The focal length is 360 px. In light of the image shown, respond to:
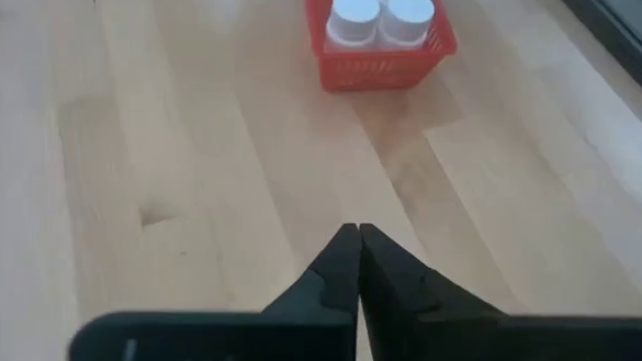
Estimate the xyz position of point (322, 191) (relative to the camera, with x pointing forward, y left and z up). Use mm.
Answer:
(284, -1, -9)

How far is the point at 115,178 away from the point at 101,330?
0.914ft

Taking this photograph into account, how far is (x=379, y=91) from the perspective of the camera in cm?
33.5

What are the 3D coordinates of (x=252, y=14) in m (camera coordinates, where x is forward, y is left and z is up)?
(0.370, 0.071, 0.172)

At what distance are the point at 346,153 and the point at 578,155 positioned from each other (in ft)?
0.694

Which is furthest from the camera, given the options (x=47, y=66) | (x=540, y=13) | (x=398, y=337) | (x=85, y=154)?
(x=540, y=13)

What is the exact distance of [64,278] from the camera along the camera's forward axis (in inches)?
9.44

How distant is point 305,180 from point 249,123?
7.3cm

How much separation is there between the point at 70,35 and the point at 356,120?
28.5 cm

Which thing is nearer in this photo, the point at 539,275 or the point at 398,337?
the point at 398,337

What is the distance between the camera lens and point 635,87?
0.360 metres

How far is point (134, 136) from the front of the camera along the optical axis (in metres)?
0.294

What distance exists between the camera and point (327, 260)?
0.255 ft

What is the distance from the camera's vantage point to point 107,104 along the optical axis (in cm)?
30.7

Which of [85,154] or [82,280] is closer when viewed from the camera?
[82,280]

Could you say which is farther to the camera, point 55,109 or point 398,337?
point 55,109

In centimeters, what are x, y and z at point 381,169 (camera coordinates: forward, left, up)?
(29.7, -5.0, 0.9)

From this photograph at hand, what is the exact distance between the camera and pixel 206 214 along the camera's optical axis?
10.54 inches

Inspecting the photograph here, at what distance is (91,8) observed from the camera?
0.358 metres

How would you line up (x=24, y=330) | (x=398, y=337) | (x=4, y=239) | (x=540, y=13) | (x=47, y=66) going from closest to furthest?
(x=398, y=337) < (x=24, y=330) < (x=4, y=239) < (x=47, y=66) < (x=540, y=13)

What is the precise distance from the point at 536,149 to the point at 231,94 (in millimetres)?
278

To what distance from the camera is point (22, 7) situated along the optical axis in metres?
0.352

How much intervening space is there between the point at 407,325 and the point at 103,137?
1.009 feet
